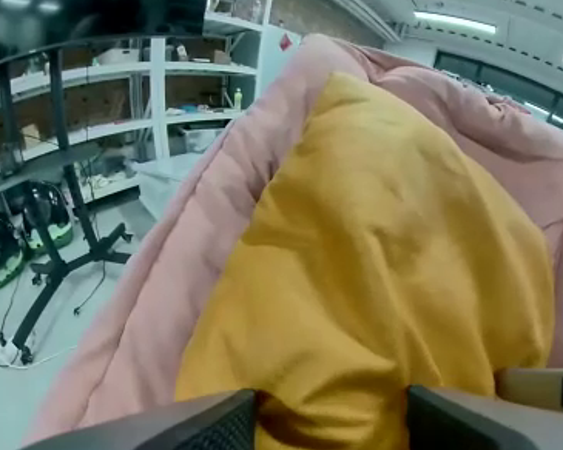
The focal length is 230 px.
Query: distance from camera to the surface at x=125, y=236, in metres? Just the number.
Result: 1.32
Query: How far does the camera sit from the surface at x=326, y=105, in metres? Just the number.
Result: 0.21
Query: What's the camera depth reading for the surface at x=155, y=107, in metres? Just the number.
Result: 1.70
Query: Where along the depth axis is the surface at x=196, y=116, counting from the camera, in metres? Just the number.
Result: 1.99
